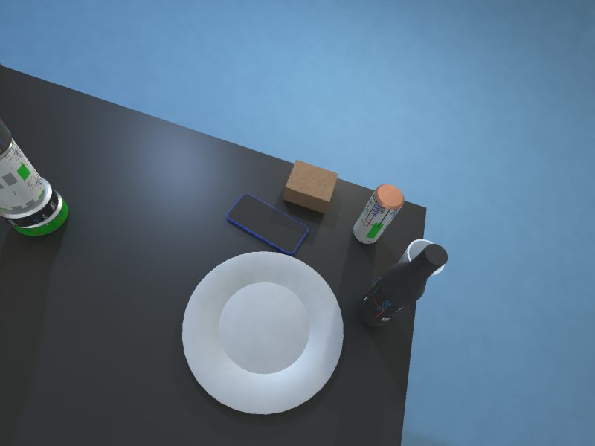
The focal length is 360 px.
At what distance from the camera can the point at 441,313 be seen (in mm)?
1327

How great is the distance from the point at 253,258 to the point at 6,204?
38.4 cm

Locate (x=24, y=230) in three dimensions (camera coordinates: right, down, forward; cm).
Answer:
(-45.2, 1.3, 58.8)

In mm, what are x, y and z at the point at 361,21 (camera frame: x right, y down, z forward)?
(408, -1295, 2282)

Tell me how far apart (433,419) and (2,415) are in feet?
3.671

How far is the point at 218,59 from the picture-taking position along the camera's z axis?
73.50 inches

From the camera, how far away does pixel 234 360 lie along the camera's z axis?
554 mm

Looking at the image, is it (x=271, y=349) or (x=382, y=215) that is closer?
(x=271, y=349)

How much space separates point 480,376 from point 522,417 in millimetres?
171

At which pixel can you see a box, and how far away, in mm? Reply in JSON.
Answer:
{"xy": [310, 186], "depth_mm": 703}

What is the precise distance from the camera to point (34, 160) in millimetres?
683

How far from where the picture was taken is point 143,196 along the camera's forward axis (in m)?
0.681

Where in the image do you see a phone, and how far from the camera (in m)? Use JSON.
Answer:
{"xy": [268, 224], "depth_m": 0.685}

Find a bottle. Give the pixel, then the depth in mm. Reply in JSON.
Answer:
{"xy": [400, 286], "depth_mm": 495}

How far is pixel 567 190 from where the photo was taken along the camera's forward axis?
1778mm

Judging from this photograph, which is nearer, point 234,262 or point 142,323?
point 142,323

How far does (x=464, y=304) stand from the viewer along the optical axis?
53.60 inches

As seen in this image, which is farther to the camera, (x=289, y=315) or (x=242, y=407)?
(x=289, y=315)

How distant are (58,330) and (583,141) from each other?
253.9cm

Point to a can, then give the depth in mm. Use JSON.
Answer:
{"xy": [378, 213], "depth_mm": 615}

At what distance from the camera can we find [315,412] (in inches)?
21.21
